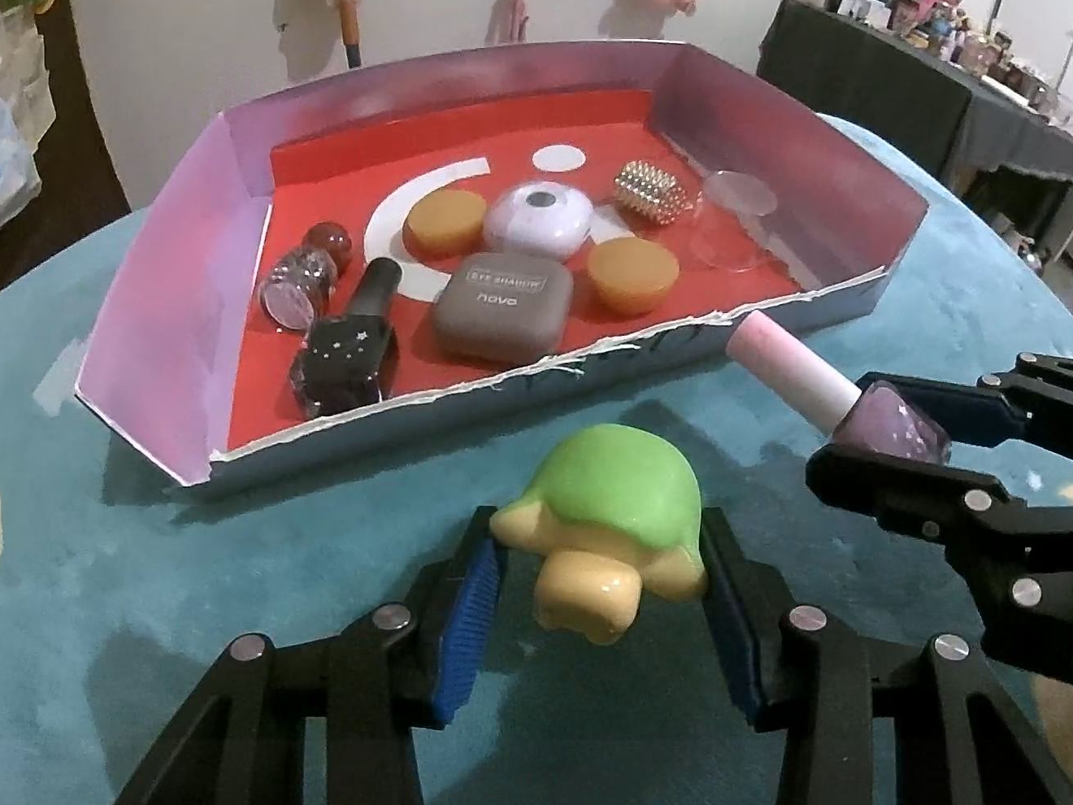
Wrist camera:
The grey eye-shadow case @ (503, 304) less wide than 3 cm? no
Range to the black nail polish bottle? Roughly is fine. The distance between the camera and the black nail polish bottle comes out to 15 cm.
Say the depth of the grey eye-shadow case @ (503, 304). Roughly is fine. The camera is separated from the grey eye-shadow case @ (503, 304) by 18 cm.
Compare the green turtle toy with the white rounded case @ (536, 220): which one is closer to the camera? Of the green turtle toy and the white rounded case @ (536, 220), the lower depth value goes to the green turtle toy.
